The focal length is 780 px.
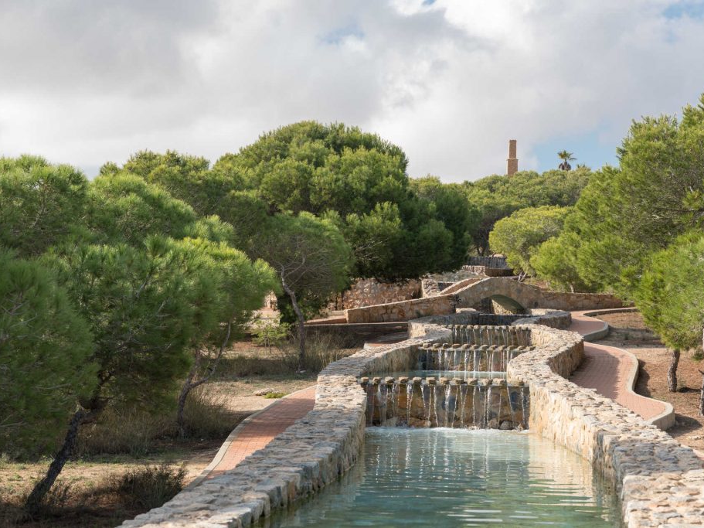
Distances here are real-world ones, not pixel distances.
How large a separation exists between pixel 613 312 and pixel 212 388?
2766cm

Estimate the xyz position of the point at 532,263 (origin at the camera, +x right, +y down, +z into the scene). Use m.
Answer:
(12.20, -0.05, 52.59)

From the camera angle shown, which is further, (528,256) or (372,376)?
(528,256)

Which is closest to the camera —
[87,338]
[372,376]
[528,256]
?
[87,338]

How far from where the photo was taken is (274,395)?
62.4ft

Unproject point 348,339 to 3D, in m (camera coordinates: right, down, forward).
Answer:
(-0.15, 2.93, 30.16)

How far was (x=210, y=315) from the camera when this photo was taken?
459 inches

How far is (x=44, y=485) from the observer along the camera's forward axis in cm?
1028

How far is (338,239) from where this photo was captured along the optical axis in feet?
84.1

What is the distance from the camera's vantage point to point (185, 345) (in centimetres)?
1109

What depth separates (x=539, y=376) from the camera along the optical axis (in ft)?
54.6

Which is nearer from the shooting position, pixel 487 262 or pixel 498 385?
pixel 498 385

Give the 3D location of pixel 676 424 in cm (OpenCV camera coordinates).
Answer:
(656, 325, 1572)

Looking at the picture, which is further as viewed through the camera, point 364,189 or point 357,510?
point 364,189

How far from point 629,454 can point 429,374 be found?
39.6 feet

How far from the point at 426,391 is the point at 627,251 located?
559 inches

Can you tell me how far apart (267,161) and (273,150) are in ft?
2.73

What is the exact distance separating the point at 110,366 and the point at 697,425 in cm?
1164

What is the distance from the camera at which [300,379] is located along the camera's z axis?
866 inches

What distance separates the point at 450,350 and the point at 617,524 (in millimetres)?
14488

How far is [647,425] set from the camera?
38.4 feet

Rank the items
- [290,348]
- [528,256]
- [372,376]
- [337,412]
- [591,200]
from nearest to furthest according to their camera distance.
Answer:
1. [337,412]
2. [372,376]
3. [290,348]
4. [591,200]
5. [528,256]

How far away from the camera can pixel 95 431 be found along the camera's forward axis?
14.2 meters
